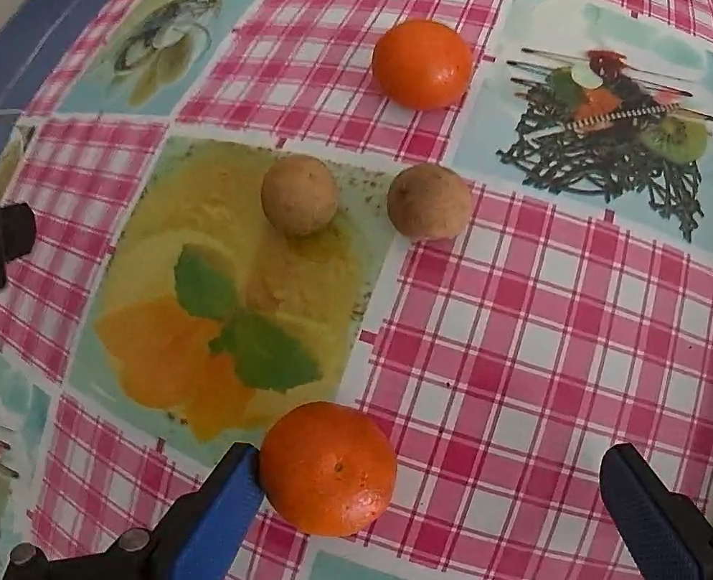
In the real scene, the spot at pixel x=351, y=75 and the spot at pixel x=100, y=486 are separated by 18.8cm, point to point.
The spot at pixel x=345, y=539 lies at a distance from the spot at pixel x=67, y=375 of about 13.0cm.
The real-world distance between the spot at pixel x=350, y=125 and the spot at pixel x=304, y=75 is approximately 3.8cm.
In this image, the spot at pixel x=304, y=75 is behind the spot at pixel x=345, y=539 by roughly 5.5cm.
The distance from the camera to the spot at pixel x=350, y=125 comes out to 15.7cm.
The depth of the spot at pixel x=470, y=128 is 14.8cm.
The distance from the camera to the spot at pixel x=67, y=375 is 15.3cm.
